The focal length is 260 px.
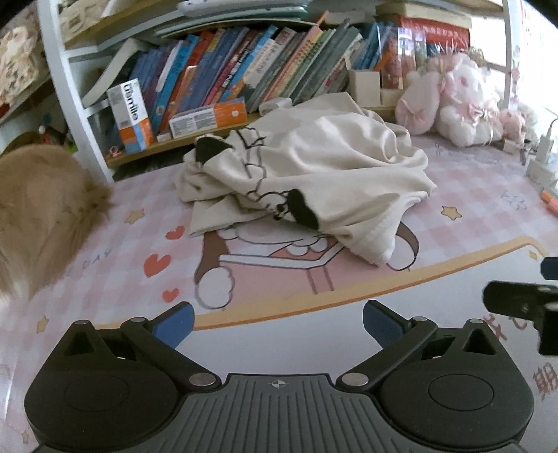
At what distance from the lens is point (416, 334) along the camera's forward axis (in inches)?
3.09

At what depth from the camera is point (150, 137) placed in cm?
45.1

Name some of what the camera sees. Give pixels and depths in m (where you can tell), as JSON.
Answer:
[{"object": "furry tan animal", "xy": [38, 216]}, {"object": "cream garment", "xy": [314, 167], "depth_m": 0.243}, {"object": "pink checked desk mat", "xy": [132, 244], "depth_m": 0.287}]

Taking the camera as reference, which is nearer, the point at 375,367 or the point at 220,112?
the point at 375,367

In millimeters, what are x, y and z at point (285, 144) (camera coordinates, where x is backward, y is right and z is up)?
(-250, 4, 94)

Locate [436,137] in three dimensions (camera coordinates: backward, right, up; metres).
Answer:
(-0.398, 0.291, 0.188)

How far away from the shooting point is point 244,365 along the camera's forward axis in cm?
16.1

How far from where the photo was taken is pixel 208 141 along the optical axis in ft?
0.985

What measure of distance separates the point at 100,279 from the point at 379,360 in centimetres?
29.8

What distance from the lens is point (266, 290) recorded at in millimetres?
209

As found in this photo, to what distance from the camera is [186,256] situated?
0.254 meters

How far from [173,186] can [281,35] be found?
0.360m

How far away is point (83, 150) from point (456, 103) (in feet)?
2.337

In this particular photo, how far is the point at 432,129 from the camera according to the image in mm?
399

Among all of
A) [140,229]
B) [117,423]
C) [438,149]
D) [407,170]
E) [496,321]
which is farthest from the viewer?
[438,149]

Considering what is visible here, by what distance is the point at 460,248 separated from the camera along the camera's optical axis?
0.206 m

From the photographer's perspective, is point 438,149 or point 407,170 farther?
point 438,149

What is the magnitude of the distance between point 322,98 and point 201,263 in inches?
13.46
